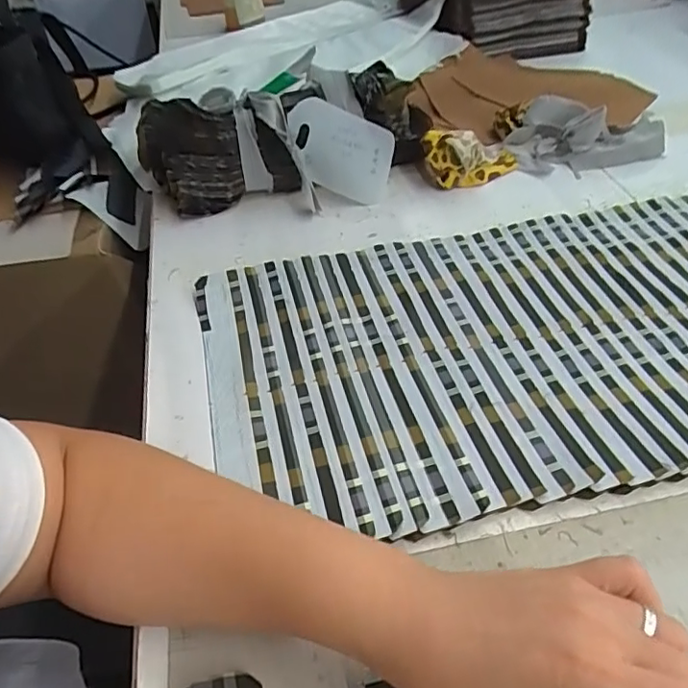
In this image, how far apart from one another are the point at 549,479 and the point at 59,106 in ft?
2.238

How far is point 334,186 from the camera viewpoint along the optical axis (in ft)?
1.795

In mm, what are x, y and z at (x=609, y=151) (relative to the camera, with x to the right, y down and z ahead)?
(258, -187, 559)

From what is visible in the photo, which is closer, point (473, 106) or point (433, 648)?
point (433, 648)

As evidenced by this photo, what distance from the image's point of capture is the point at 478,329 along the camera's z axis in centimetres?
43.1

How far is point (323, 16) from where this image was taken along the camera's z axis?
846mm

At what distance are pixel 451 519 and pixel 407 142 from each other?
14.86 inches

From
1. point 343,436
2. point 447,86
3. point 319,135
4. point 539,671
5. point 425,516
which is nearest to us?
point 539,671

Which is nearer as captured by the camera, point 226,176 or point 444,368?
point 444,368

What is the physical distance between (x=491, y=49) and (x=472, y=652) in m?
0.687

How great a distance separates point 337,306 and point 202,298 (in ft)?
0.366

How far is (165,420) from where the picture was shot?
39.3 cm

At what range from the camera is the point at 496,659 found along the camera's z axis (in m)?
0.204

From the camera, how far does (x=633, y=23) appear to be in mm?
726

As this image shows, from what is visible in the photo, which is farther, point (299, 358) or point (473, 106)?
point (473, 106)

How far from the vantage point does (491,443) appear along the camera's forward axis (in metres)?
0.362

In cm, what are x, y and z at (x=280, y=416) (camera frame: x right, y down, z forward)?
(-4.3, 4.9, 38.9)

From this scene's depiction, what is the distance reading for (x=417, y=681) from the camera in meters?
0.220

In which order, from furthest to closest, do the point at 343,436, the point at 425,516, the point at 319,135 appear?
the point at 319,135 → the point at 343,436 → the point at 425,516

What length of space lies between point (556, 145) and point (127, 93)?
551 millimetres

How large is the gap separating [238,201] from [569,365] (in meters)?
0.337

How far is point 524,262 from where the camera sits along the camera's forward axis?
0.476 m

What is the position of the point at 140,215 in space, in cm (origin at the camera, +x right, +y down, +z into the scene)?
(-22.1, -14.0, 62.7)
